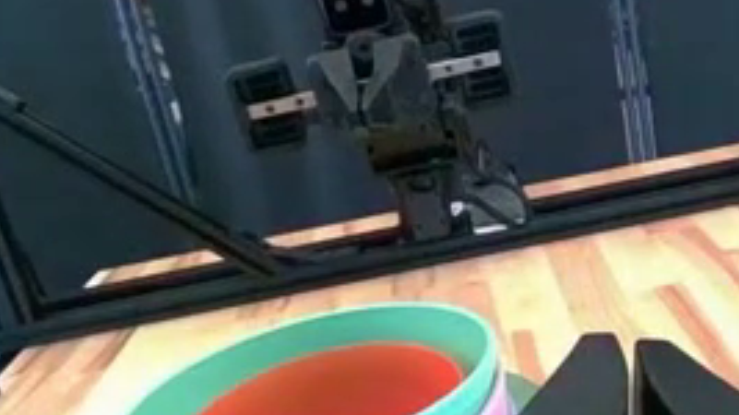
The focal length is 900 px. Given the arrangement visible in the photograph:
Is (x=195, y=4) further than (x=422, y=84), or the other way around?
(x=195, y=4)

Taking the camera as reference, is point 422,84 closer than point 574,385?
No

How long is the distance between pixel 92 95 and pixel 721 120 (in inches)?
44.78

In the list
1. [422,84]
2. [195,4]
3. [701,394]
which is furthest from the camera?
[195,4]

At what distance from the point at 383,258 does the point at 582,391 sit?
73.6cm

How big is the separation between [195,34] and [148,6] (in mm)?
87

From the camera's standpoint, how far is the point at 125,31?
1656 millimetres

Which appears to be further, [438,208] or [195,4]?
[195,4]

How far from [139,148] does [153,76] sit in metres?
0.143

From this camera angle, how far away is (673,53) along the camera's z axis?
1567 millimetres

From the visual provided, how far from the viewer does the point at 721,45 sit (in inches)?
61.22

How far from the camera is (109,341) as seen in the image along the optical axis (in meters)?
0.821

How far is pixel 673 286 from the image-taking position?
2.120ft

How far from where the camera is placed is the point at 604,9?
5.119 ft

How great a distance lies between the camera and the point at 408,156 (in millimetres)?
771

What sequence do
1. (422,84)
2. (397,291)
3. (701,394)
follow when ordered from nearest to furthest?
(701,394) → (422,84) → (397,291)

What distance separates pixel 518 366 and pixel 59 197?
628 mm

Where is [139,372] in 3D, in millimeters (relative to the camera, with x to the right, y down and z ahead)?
(-173, 129, 740)

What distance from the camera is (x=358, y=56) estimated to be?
23.91 inches

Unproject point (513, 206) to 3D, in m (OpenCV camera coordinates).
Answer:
(0.135, -0.001, 0.822)

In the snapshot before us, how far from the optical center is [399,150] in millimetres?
763

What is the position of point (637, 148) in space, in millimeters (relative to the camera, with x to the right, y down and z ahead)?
(497, -111, 1607)

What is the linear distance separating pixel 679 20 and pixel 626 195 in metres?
0.840
